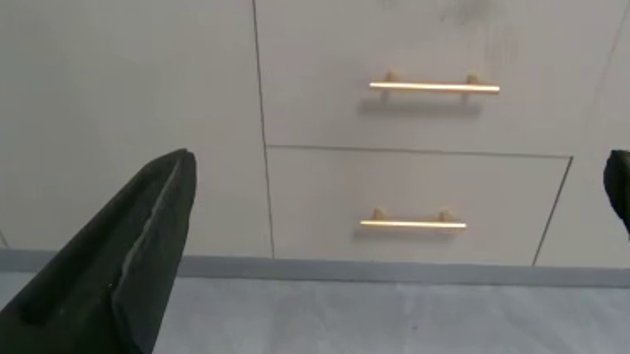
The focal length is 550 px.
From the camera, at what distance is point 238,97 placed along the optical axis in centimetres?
63.5

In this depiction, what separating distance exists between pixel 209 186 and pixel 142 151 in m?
0.093

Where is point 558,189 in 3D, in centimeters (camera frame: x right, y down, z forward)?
(32.3, 1.7, 69.6)

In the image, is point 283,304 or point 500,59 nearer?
point 500,59

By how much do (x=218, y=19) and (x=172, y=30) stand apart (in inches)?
2.01

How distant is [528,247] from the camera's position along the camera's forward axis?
0.785 metres

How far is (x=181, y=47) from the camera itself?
60.0 cm

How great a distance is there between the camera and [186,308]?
81.9 cm

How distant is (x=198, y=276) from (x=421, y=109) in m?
0.445

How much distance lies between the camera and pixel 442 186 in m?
0.703

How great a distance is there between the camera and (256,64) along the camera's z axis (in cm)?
60.7

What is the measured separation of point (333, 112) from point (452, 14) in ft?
0.574

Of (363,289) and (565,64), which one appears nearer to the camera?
(565,64)

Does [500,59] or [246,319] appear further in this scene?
[246,319]

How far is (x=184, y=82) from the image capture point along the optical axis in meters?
0.627

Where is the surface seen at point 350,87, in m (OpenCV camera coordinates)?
(0.041, -0.101, 0.617)

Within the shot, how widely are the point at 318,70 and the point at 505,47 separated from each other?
8.07 inches

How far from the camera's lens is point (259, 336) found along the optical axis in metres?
0.779

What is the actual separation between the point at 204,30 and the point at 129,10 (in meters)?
0.077

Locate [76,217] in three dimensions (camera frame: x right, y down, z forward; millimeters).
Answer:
(-328, 56, 782)

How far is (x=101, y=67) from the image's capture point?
2.040 ft
